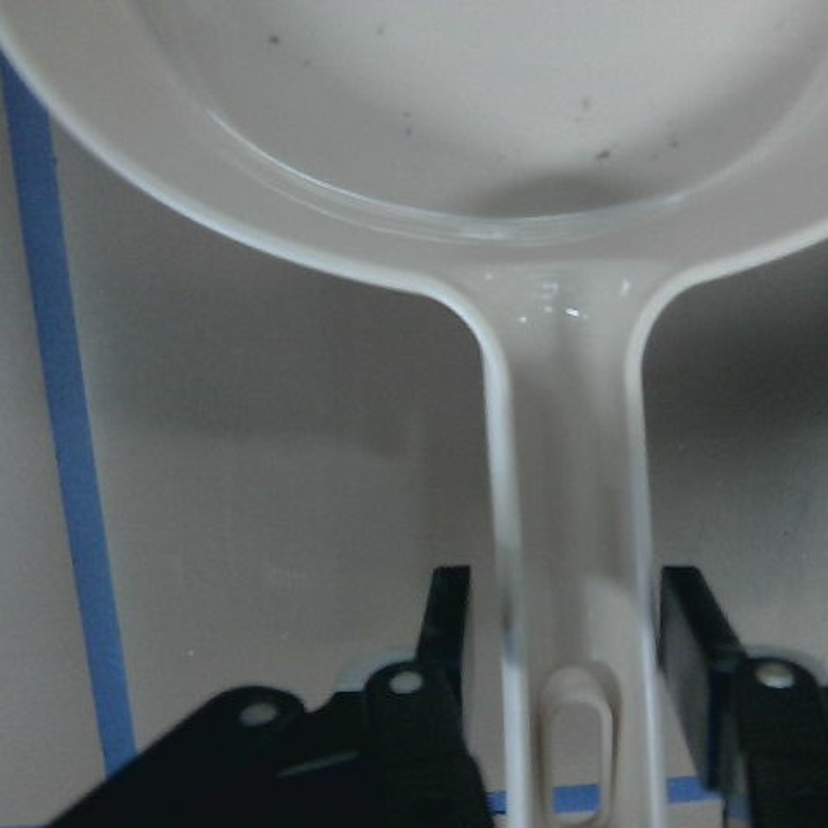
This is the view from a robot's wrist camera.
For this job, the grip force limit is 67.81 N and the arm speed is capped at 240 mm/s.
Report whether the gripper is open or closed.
Open, on either side of the handle
Relative to the TCP, is the spot seen at (x=514, y=123) off to the right?
No
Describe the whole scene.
A glossy off-white, pan-like item with a rounded body and a long handle lies over a plain greyish surface marked with strips of blue tape. The black fingers of a gripper sit on either side of the handle. A few small dark specks are visible inside the rounded part.
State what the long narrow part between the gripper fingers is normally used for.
It is a handle, used for holding and lifting the item it is attached to.
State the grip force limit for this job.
67.81 N
